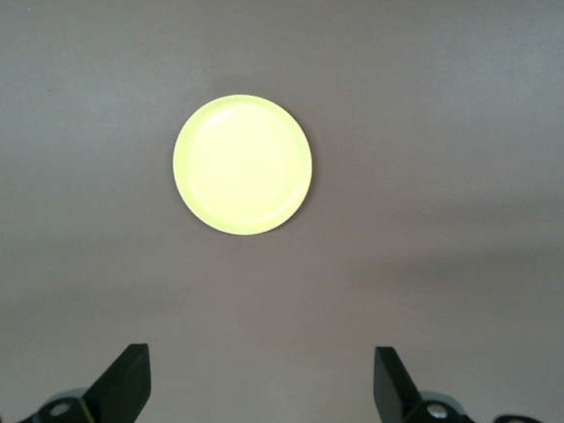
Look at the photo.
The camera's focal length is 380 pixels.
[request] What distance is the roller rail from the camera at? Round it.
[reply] There isn't a roller rail in this view.
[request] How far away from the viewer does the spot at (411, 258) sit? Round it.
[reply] 54 cm.
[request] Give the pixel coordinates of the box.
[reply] I don't see any box in this image.
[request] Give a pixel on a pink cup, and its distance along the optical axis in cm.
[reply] I can't tell, because I don't see any pink cup.
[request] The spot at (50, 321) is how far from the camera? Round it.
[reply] 59 cm.
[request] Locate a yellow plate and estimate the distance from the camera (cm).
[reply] (242, 165), 52 cm
